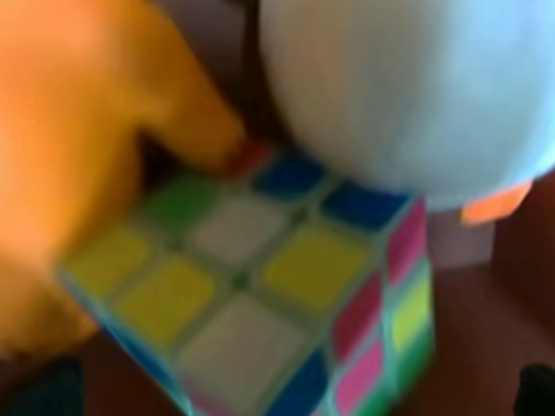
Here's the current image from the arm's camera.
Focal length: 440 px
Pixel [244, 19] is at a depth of 13.3 centimeters.
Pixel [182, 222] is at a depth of 9.4 centimeters.
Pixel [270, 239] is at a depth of 8.7 centimeters.
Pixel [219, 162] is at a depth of 10.1 centimeters.
